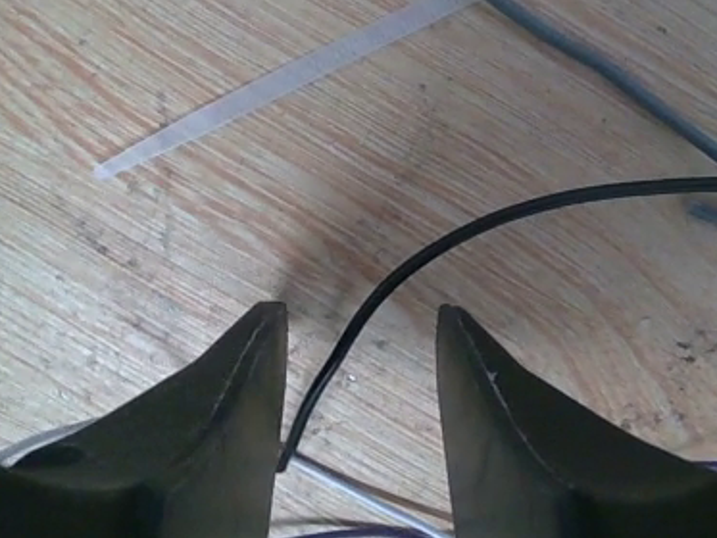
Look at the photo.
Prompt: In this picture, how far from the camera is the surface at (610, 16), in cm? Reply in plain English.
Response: The range from the camera to the surface at (610, 16) is 13.0 centimeters.

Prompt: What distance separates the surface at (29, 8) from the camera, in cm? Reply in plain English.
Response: The surface at (29, 8) is at a depth of 13.8 centimeters.

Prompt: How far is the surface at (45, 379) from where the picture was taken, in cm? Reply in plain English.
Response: The estimated depth of the surface at (45, 379) from the camera is 16.8 centimeters.

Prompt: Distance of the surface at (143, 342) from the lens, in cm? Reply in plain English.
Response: In this image, the depth of the surface at (143, 342) is roughly 16.2 centimeters.

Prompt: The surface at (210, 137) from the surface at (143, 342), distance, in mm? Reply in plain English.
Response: A straight line from the surface at (210, 137) to the surface at (143, 342) would be 48 millimeters long.

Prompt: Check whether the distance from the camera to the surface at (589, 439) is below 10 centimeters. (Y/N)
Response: Y.

